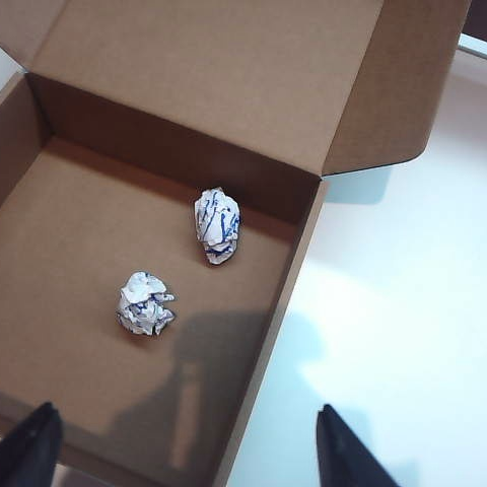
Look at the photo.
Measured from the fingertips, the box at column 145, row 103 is 228 millimeters away.
